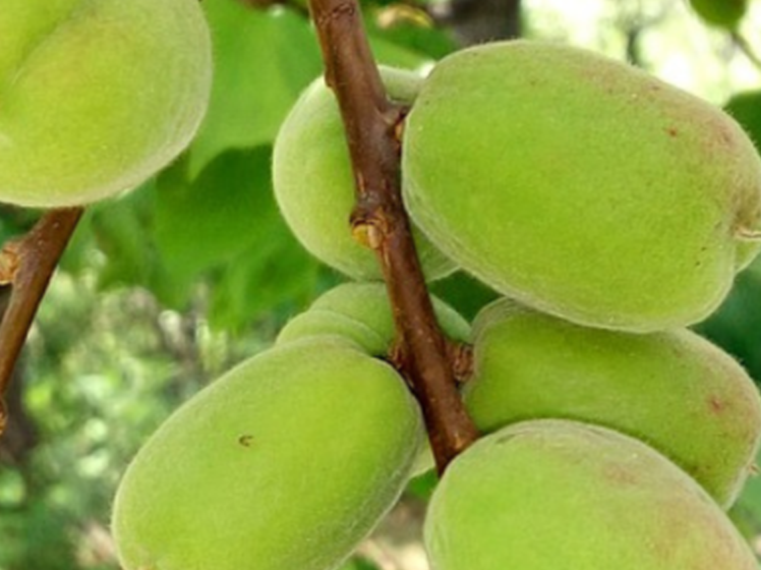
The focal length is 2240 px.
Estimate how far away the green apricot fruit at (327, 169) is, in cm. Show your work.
Opposite edges: (379, 67), (379, 279)
True size ≈ 2.5 cm
Apparent size = 279 - 67 = 212 px
Depth = focal length · true size / apparent size = 2240 · 2.5 / 212 = 26.4 cm
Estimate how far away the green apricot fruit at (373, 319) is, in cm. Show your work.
Opposite edges: (290, 319), (469, 341)
True size ≈ 2.1 cm
Apparent size = √((469 - 290)² + (341 - 319)²) = 180 px
Depth = focal length · true size / apparent size = 2240 · 2.1 / 180 = 26.1 cm
